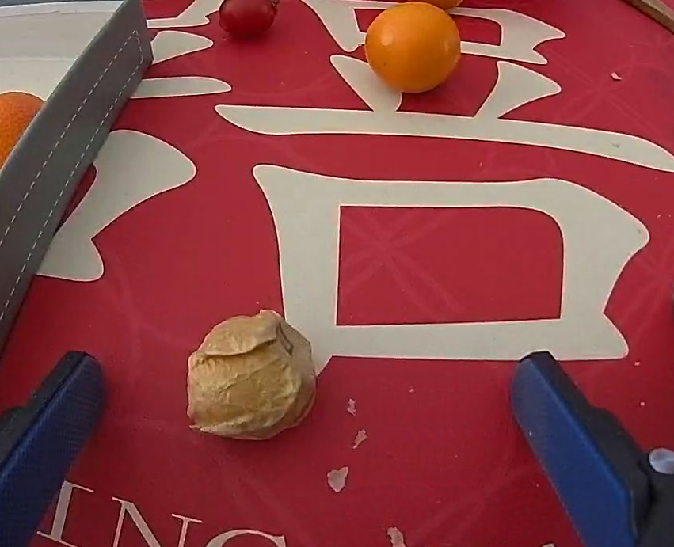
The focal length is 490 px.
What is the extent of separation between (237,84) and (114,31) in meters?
0.05

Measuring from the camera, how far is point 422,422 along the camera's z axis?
11.4 centimetres

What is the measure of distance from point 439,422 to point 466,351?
20 mm

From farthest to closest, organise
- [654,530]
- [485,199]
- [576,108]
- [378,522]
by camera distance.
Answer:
1. [576,108]
2. [485,199]
3. [378,522]
4. [654,530]

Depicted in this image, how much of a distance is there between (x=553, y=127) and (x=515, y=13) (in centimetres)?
8.7

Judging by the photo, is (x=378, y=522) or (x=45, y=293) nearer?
(x=378, y=522)

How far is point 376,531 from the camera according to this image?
0.328 feet

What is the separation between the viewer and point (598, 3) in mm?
232

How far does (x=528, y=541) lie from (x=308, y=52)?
185mm

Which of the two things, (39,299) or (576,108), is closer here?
(39,299)

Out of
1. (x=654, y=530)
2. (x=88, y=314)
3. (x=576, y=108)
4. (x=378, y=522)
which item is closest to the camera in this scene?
(x=654, y=530)

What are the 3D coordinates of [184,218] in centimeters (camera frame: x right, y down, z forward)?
(-4.5, -1.6, 13.9)

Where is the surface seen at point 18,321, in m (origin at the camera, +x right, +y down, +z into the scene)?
(-0.090, 0.016, 0.118)

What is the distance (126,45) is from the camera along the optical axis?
0.15 metres

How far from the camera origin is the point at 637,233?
0.477 feet

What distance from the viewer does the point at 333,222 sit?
141 millimetres

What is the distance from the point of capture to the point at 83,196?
0.14 metres

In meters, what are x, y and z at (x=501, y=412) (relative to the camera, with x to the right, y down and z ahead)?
(0.042, 0.036, 0.115)

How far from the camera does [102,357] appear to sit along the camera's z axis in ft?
0.38

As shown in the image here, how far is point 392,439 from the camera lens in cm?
11.1

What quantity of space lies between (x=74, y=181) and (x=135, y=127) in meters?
0.03

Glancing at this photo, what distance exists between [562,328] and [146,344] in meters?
0.11

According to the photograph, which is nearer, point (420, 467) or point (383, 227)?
point (420, 467)
